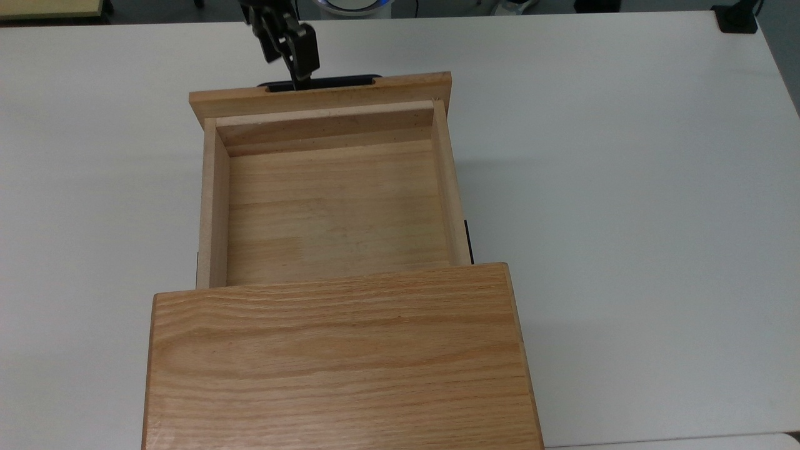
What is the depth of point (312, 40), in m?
0.596
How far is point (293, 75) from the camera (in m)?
0.654
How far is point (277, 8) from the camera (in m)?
0.579
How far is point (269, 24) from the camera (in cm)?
60.5
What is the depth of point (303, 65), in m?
0.626
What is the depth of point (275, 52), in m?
0.705
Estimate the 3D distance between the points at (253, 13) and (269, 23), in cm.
2.9
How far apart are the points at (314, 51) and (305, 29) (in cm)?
3.1
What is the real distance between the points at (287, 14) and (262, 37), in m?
0.102
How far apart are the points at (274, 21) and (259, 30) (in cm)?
7.3
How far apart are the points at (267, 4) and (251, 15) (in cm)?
7.6
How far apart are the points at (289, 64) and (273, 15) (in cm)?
5.9
